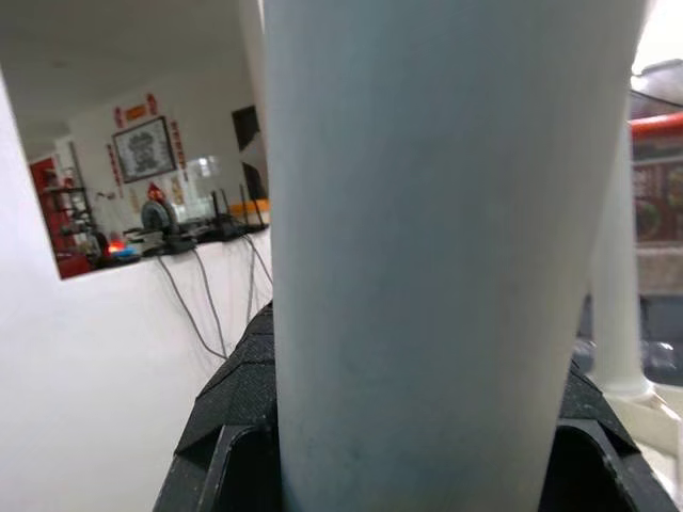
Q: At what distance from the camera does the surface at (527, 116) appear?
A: ~4.7 centimeters.
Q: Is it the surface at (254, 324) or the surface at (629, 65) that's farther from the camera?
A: The surface at (254, 324).
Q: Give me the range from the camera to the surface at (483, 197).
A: ~4.9 centimeters.
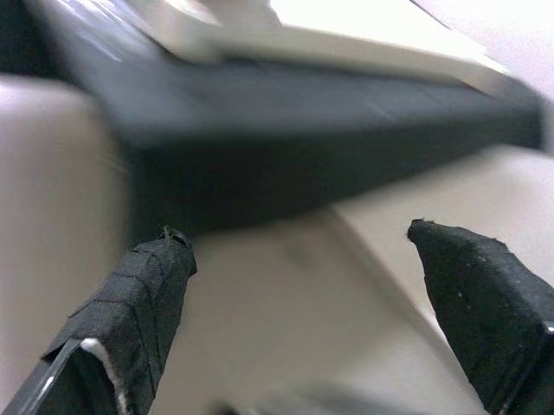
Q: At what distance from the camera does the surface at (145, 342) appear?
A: ~7.2 centimeters.
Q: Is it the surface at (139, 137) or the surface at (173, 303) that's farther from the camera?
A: The surface at (139, 137).
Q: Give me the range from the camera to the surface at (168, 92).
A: ~21.3 centimeters.
